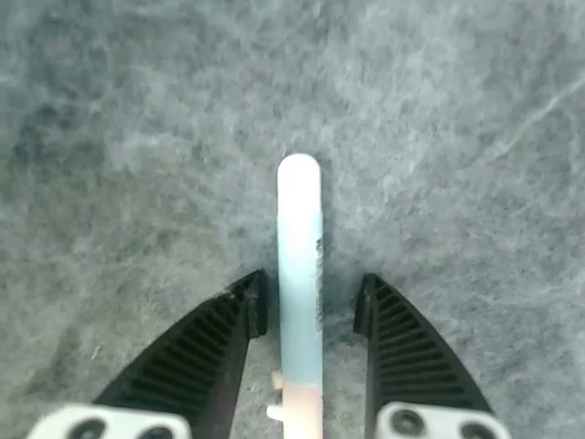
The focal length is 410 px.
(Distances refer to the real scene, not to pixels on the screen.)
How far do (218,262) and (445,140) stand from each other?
0.234 ft

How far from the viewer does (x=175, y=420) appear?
0.073m

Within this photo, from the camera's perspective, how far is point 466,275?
4.75 inches

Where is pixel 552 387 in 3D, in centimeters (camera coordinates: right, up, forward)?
(8.0, -5.3, 13.0)

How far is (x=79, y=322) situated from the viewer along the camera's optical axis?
0.387ft

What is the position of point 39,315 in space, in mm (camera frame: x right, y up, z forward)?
(-74, -27, 117)

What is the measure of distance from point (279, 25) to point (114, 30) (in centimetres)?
4.1

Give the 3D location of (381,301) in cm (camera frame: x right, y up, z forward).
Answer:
(2.1, -2.1, 10.8)

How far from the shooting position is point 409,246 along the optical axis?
0.118 m

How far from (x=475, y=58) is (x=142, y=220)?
3.89 inches

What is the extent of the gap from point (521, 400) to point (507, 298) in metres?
0.036

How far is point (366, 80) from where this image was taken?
0.355 feet

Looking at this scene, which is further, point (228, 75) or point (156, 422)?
point (228, 75)

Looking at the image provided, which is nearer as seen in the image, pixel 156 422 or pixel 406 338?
pixel 156 422

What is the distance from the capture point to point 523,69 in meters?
0.110

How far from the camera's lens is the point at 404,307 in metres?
0.107

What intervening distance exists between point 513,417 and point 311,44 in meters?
0.129

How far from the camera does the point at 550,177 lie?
116 mm

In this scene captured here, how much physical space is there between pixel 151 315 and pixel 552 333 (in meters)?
0.120

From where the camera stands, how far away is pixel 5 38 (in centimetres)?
10.1
